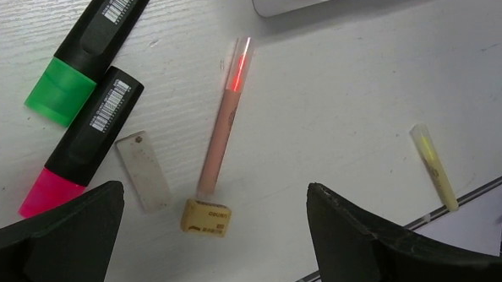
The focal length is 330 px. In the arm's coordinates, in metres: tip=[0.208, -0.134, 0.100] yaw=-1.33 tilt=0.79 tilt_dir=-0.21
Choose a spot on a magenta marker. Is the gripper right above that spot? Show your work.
Magenta marker: pixel (68, 170)
Spot straight below the gripper: (166, 155)
Gap right in the picture: about -0.062 m
Gap up in the picture: about -0.002 m
Picture right, in the arm's axes = (cos(yaw), sin(yaw)) = (cos(-1.33), sin(-1.33)) = (0.238, -0.971)
Picture up, in the arm's axes = (-sin(yaw), cos(yaw)) = (0.971, 0.238)
Move = gap right * picture right + gap up * picture up = -0.062 * (0.238, -0.971) + (-0.002) * (0.971, 0.238) = (-0.017, 0.060) m
Target = tip + move = (0.208, -0.134) + (-0.017, 0.060) = (0.191, -0.074) m
Distance to move = sqrt((-0.017)^2 + 0.060^2) = 0.062 m
Lined up (within 0.02 m)? 0.062 >= 0.02, so no
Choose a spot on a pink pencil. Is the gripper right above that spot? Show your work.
Pink pencil: pixel (243, 49)
Spot straight below the gripper: (166, 155)
Gap right in the picture: about 0.054 m
Gap up in the picture: about 0.072 m
Picture right, in the arm's axes = (cos(yaw), sin(yaw)) = (cos(-1.33), sin(-1.33)) = (0.238, -0.971)
Picture up, in the arm's axes = (-sin(yaw), cos(yaw)) = (0.971, 0.238)
Move = gap right * picture right + gap up * picture up = 0.054 * (0.238, -0.971) + 0.072 * (0.971, 0.238) = (0.083, -0.035) m
Target = tip + move = (0.208, -0.134) + (0.083, -0.035) = (0.291, -0.169) m
Distance to move = sqrt(0.083^2 + (-0.035)^2) = 0.090 m
Lined up (within 0.02 m)? 0.090 >= 0.02, so no
